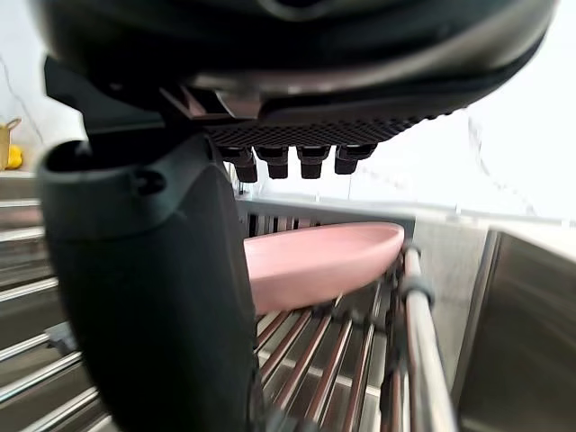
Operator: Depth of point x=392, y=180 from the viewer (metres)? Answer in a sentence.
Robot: The distance from the camera to point x=392, y=180 is 0.431 metres.
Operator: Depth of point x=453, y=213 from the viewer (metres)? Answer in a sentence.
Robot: The distance from the camera to point x=453, y=213 is 0.408 metres.
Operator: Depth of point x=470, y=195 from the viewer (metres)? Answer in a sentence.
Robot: The distance from the camera to point x=470, y=195 is 0.399 metres.
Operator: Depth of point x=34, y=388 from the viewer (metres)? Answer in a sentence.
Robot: The distance from the camera to point x=34, y=388 is 0.134 metres.
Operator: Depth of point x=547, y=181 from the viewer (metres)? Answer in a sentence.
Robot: The distance from the camera to point x=547, y=181 is 0.369 metres.
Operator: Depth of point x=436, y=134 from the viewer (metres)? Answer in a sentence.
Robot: The distance from the camera to point x=436, y=134 is 0.407 metres.
